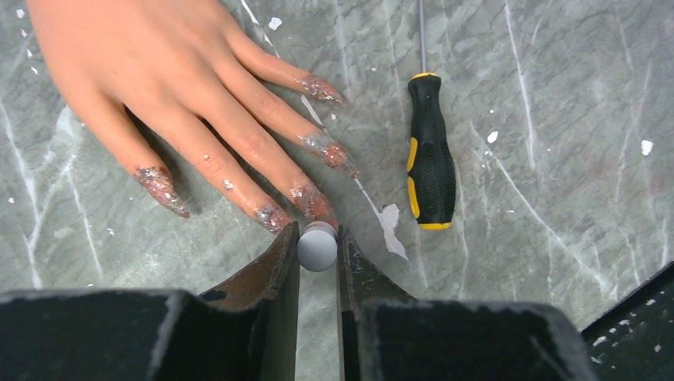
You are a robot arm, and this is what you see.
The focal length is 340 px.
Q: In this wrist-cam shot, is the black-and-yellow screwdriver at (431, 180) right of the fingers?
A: Yes
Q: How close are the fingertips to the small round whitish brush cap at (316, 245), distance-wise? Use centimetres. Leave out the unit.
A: 1.9
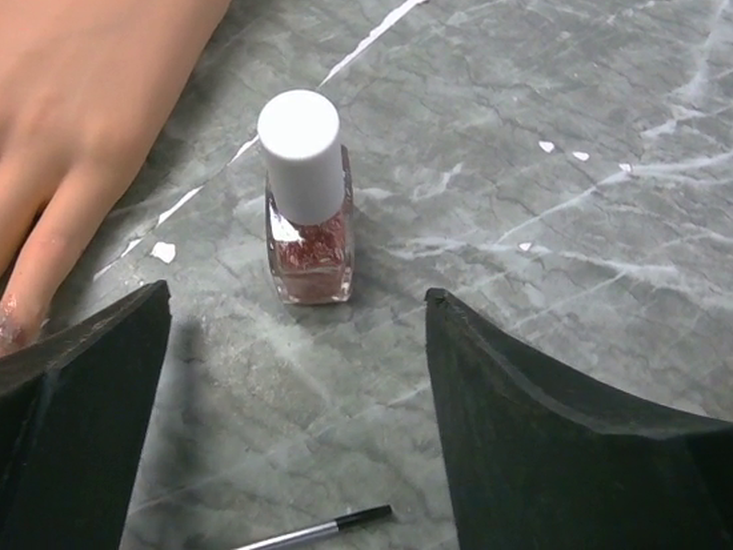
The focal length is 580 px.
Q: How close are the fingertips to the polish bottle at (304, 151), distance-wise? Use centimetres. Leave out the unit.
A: 5.5
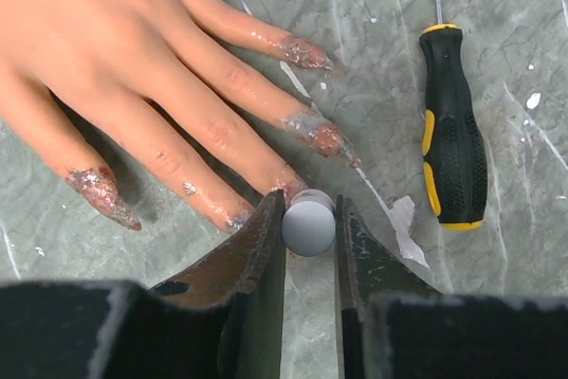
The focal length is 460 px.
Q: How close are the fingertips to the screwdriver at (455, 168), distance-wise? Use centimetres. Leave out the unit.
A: 6.3
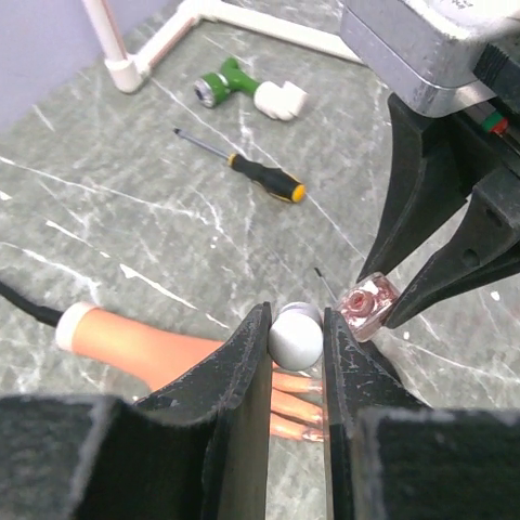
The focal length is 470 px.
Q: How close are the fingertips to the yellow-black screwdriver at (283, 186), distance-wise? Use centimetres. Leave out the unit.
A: 39.0
